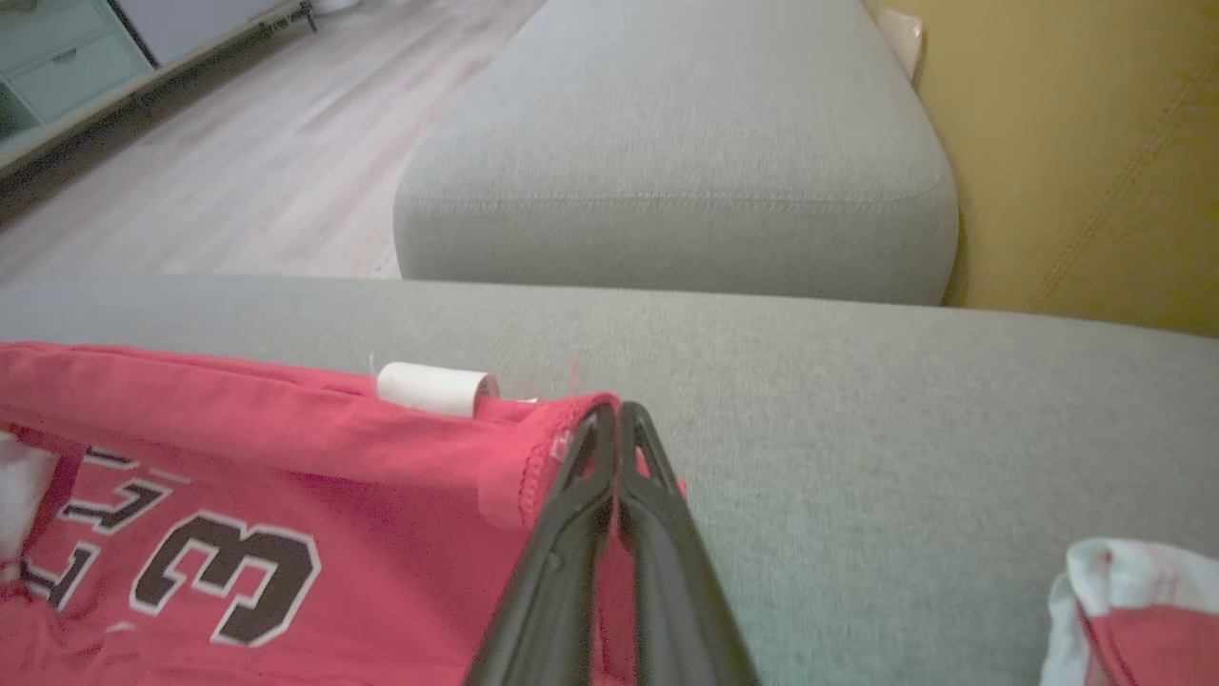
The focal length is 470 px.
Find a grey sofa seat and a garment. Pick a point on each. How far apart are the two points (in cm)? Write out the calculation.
Grey sofa seat: pixel (688, 146), depth ≈ 41.9 cm
Garment: pixel (286, 520), depth ≈ 18.7 cm
Difference in the image plane ≈ 33.4 cm
Depth difference = 41.9 - 18.7 = 23.2 cm
Straight-line distance = sqrt(difference in the image plane^2 + depth difference^2) = sqrt(33.4^2 + 23.2^2) = 40.7 cm
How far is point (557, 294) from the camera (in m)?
0.304
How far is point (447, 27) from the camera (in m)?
2.071
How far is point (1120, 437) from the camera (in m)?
0.191
